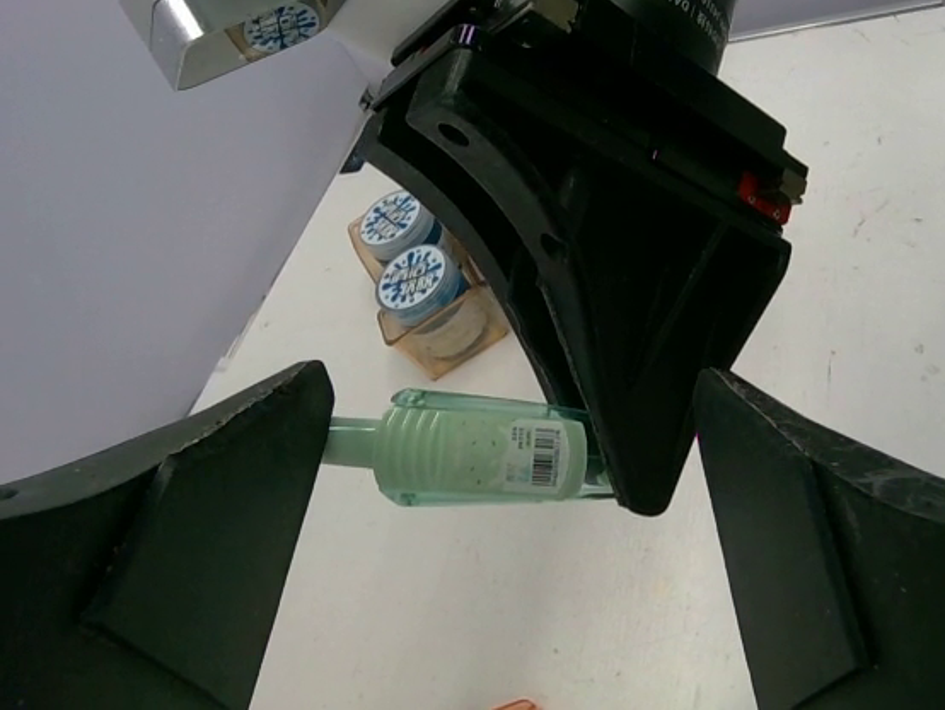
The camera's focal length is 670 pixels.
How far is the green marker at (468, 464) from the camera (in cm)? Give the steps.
Actual size ~ 2.4 cm
Edges: (468, 395), (468, 502)
Size in pixels = 502 - 395 = 107 px
Distance = focal length * actual size / size in pixels = 670 * 2.4 / 107 = 15.0 cm
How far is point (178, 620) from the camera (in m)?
0.090
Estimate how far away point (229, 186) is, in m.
0.699
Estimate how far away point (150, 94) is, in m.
0.622
